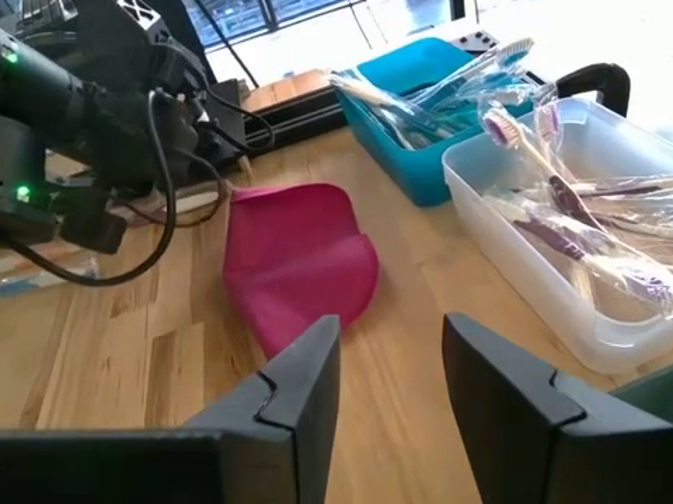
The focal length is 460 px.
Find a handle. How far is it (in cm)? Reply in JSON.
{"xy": [603, 77], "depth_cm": 42.2}
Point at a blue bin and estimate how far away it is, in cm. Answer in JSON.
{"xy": [410, 69], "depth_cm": 50.1}
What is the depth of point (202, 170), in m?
0.51
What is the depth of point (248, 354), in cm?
33.6
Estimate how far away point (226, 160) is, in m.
0.50
